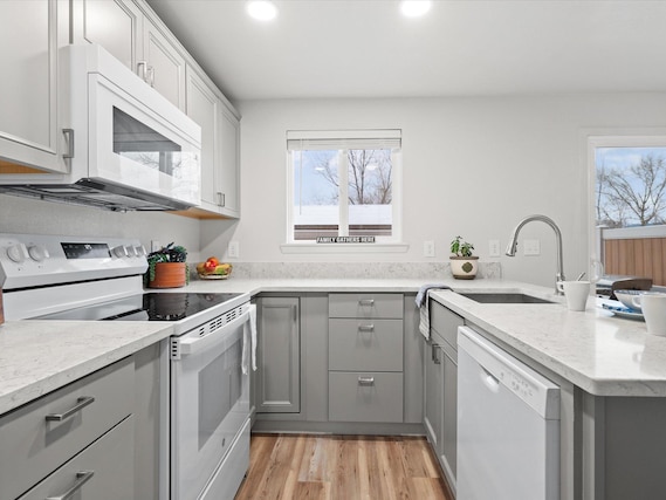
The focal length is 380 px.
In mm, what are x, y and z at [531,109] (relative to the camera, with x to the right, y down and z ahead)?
(1481, -1045, 2800)

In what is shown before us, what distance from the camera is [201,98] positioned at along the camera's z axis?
2234 mm

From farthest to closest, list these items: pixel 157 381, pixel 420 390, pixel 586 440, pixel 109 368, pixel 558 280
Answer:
pixel 420 390 > pixel 558 280 > pixel 157 381 > pixel 109 368 > pixel 586 440

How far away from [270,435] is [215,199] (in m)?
1.49

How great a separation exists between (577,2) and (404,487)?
2404mm

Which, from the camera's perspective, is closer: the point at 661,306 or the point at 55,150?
the point at 661,306

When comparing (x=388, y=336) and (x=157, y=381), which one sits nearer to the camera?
(x=157, y=381)

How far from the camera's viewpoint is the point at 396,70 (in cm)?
242

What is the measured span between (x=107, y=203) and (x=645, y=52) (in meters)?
3.00

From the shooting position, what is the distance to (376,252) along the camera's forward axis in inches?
113

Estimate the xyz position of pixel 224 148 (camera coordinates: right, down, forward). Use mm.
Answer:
(-727, -683, 2600)

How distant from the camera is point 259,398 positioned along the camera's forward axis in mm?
2308

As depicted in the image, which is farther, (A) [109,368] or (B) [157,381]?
(B) [157,381]

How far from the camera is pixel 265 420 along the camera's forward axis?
7.69ft

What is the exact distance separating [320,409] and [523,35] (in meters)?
2.39

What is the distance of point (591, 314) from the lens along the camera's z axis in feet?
4.17

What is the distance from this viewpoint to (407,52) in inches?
86.3

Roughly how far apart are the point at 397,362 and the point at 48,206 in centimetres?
185

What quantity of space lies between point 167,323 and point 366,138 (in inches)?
84.3

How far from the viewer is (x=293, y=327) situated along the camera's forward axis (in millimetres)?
2317

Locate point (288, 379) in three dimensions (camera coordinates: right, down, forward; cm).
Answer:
(-27, 78, 232)

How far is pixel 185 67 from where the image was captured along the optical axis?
6.58ft

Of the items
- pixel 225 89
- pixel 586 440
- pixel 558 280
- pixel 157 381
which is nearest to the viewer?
pixel 586 440
